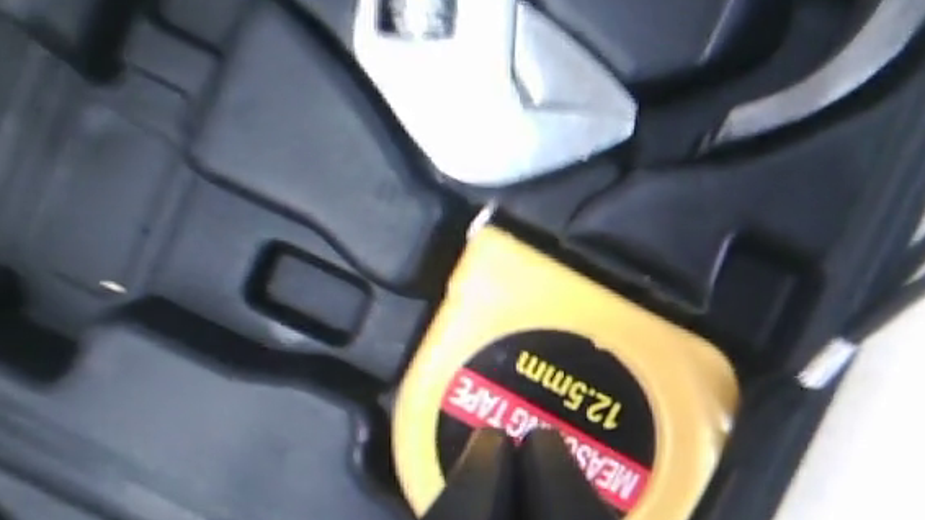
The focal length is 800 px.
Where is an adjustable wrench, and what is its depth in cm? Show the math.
Pixel: (461, 58)
Edges: (388, 104), (535, 10)
Size in the image = sqrt((535 - 388)^2 + (104 - 10)^2) = 174 px
True size ≈ 3.1 cm
Distance from the camera = focal length * true size / size in the image = 800 * 3.1 / 174 = 14.3 cm
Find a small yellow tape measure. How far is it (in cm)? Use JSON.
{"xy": [592, 385], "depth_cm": 14.3}
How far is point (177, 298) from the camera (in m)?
0.166
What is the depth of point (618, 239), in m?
0.146
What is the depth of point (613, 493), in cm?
14.5
